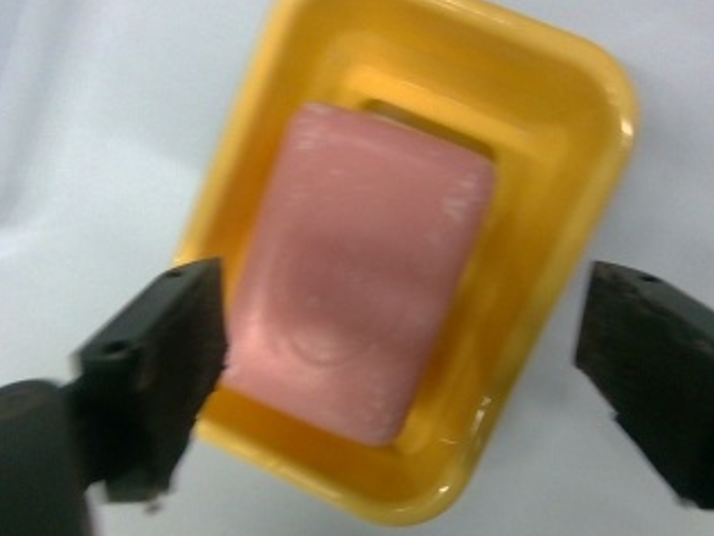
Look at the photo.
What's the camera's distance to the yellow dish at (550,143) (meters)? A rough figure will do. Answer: It's 0.13 meters away.
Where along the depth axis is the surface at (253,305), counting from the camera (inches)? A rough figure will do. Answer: The surface at (253,305) sits about 5 inches away.
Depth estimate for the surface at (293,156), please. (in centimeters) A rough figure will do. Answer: 12 centimeters.
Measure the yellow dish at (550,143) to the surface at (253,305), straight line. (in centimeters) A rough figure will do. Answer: Roughly 9 centimeters in a straight line.
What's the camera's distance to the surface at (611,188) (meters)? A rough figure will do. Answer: Approximately 0.11 meters.
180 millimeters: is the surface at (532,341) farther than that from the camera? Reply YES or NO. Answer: NO
